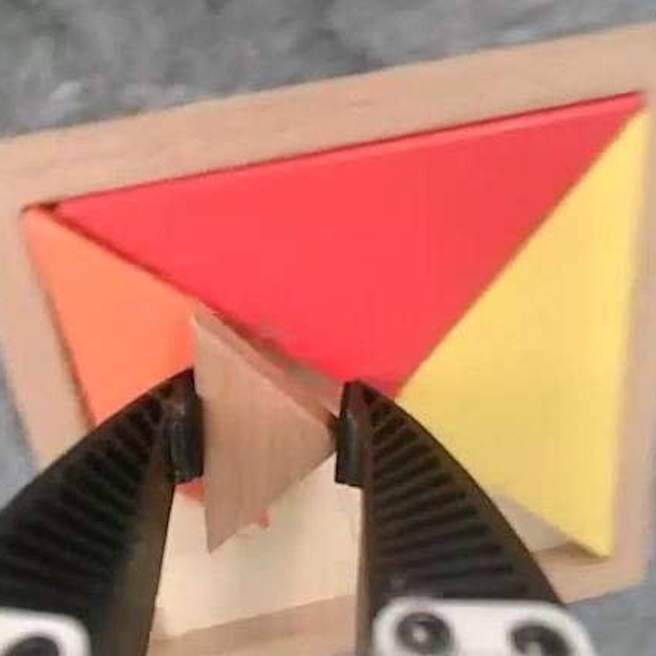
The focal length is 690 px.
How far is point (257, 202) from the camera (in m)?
0.12
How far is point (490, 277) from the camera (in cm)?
13.6
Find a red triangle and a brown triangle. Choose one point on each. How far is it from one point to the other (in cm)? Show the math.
Red triangle: pixel (349, 254), depth ≈ 12.9 cm
Brown triangle: pixel (268, 430), depth ≈ 12.0 cm
Difference across the image ≈ 3.4 cm
Depth difference = 12.9 - 12.0 = 0.9 cm
Straight-line distance = √(difference across the image² + depth difference²) = √(3.4² + 0.9²) = 3.5 cm
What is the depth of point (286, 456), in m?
0.12
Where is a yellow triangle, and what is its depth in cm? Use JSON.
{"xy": [520, 389], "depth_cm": 14.7}
